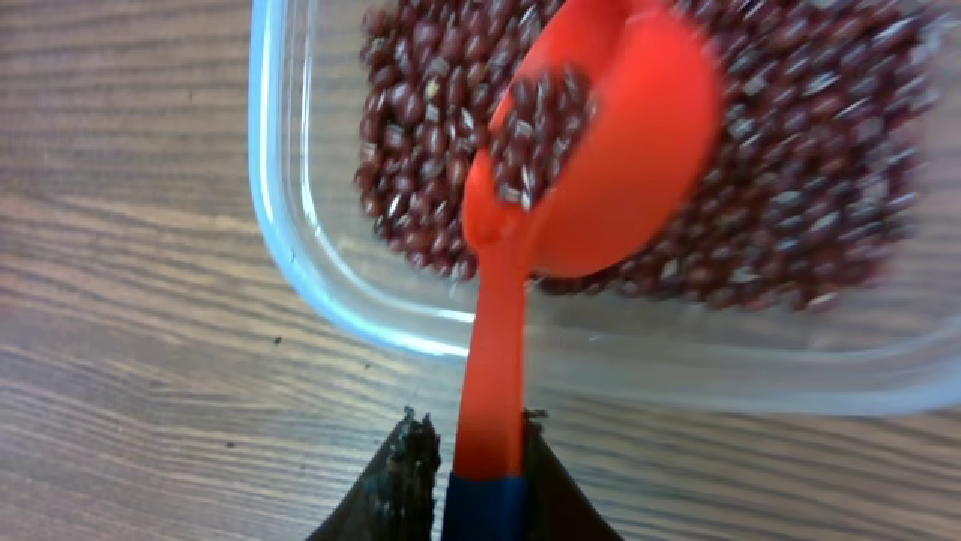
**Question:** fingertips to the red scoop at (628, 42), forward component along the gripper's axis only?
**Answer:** 59 millimetres from the fingertips.

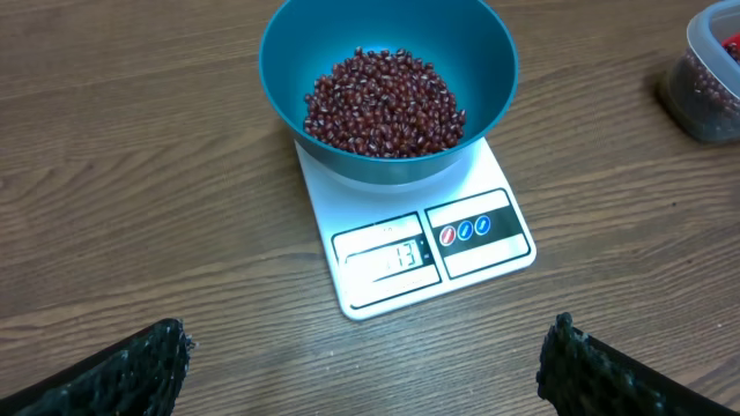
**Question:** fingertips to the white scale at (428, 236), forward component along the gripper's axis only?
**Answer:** 170 millimetres from the fingertips.

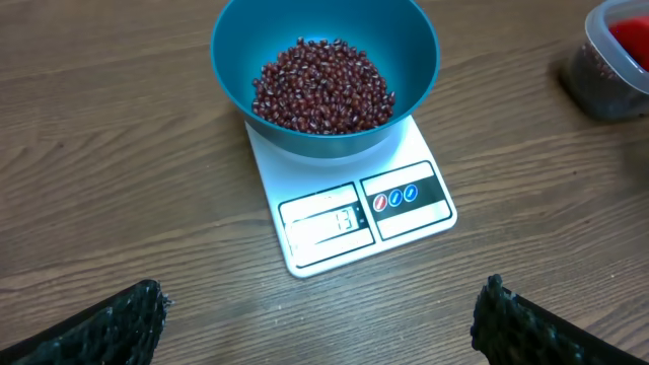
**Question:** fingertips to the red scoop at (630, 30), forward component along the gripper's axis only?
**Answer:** 301 millimetres from the fingertips.

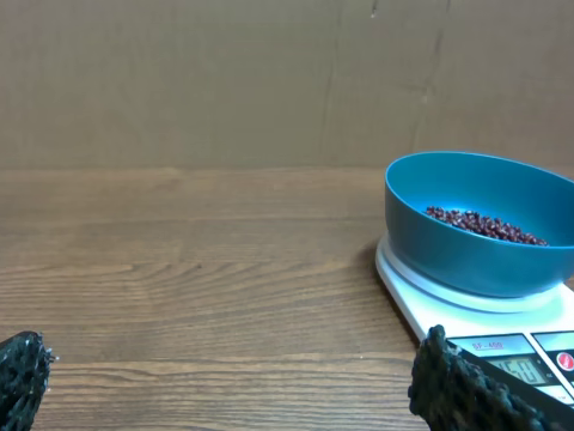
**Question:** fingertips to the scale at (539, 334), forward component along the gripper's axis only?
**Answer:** 152 millimetres from the fingertips.

